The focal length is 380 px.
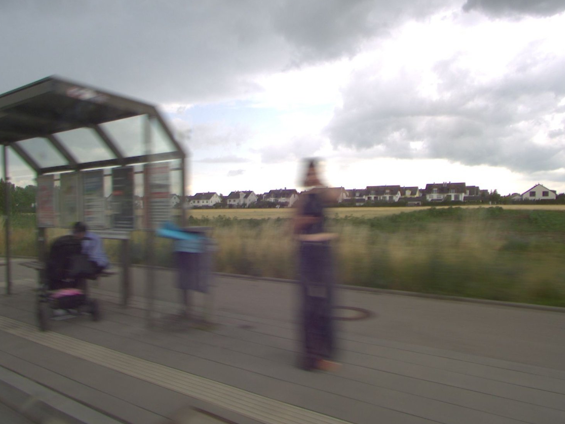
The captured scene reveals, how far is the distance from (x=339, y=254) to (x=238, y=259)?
5.59 metres

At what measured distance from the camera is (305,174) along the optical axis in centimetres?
328

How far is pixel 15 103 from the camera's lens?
150 inches

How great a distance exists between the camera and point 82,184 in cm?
604

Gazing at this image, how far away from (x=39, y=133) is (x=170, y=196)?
2477 millimetres

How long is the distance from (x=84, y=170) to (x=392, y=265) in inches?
211

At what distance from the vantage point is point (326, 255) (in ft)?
10.5

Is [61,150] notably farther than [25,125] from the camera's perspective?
Yes

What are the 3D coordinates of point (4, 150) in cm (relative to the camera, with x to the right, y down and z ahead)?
(-464, -99, 621)

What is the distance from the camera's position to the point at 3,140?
6220mm

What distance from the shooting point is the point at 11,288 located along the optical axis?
662 centimetres

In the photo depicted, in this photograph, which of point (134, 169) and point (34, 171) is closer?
point (134, 169)

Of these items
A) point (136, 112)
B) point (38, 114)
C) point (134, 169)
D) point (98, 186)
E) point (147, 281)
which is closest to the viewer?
point (136, 112)

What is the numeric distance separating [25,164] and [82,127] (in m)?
2.57

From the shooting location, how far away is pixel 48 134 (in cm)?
566

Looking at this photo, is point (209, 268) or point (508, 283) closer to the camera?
point (209, 268)

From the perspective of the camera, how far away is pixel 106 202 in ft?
18.0

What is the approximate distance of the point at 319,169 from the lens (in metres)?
3.29

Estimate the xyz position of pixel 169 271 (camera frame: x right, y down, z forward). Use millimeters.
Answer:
(-2747, 1390, 9097)

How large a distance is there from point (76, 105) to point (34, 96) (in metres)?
0.70

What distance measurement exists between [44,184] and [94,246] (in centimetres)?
249

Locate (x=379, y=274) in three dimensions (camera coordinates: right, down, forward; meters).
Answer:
(1.69, 1.05, 6.64)

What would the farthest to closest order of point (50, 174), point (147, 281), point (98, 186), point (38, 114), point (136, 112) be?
point (147, 281) → point (50, 174) → point (98, 186) → point (38, 114) → point (136, 112)
